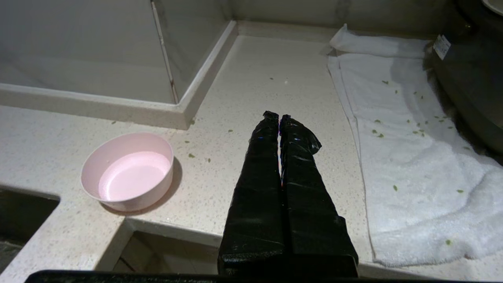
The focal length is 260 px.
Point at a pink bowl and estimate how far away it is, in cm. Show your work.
Location: (126, 176)
Opposite edges: (81, 172), (172, 172)
Apparent size = 172 - 81 = 91 px
Real size ≈ 12.0 cm
Distance from the camera = focal length × real size / apparent size = 260 × 12.0 / 91 = 34.3 cm
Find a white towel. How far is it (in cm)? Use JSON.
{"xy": [434, 184], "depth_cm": 36.8}
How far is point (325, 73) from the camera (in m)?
0.595
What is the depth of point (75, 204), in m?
0.347
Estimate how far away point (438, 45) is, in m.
0.495
